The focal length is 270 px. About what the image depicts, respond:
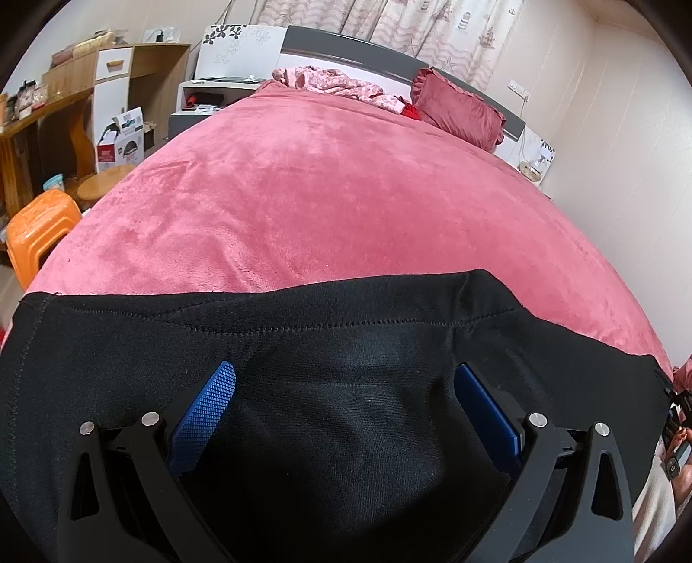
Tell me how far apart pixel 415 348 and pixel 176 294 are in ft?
0.411

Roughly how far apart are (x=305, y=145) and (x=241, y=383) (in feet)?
0.988

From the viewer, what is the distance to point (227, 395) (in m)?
0.094

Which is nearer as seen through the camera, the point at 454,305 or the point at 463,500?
the point at 463,500

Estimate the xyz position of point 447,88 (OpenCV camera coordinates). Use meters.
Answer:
(0.588, -1.141, 1.146)

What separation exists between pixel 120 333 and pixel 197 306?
4.4 cm

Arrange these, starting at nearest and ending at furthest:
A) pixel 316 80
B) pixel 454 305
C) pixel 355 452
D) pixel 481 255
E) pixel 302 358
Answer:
pixel 355 452 → pixel 302 358 → pixel 454 305 → pixel 481 255 → pixel 316 80

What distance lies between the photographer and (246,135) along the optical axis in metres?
0.297

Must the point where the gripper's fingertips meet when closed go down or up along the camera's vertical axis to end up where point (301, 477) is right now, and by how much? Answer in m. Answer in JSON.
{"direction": "down", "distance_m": 0.038}

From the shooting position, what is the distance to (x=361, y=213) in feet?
0.731

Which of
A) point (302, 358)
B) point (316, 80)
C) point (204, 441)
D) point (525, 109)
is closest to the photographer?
point (204, 441)

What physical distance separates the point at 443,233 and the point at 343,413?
0.212 meters

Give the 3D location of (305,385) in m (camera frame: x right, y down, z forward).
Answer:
(-0.017, 0.043, 0.109)

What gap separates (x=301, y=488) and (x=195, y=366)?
0.067 meters

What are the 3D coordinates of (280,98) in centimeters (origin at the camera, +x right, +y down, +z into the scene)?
(-17.8, -51.1, 57.9)

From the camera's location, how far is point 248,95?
1.105 meters

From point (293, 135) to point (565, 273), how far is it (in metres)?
0.474

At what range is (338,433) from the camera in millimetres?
97

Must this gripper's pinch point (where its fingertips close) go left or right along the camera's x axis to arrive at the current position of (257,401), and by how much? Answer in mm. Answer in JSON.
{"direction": "left", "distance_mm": 37}

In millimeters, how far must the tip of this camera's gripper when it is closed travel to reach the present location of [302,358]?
25

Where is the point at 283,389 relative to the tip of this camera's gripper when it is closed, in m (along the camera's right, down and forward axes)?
(-0.026, 0.009, -0.024)

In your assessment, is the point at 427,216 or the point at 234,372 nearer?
the point at 234,372

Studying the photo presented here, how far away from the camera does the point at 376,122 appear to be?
23.58 inches

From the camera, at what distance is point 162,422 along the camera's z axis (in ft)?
0.198

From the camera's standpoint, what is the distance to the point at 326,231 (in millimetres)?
191

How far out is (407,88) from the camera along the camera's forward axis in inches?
48.55

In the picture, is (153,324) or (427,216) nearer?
(153,324)
